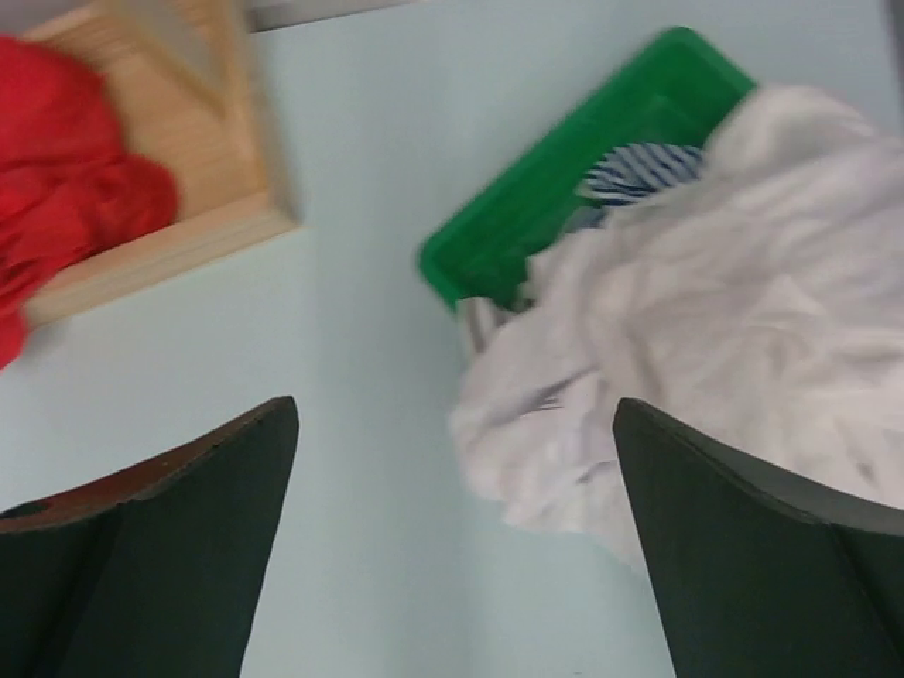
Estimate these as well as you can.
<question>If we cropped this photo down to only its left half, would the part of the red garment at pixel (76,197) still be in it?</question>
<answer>Yes.</answer>
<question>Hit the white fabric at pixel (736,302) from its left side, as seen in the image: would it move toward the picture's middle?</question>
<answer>No.</answer>
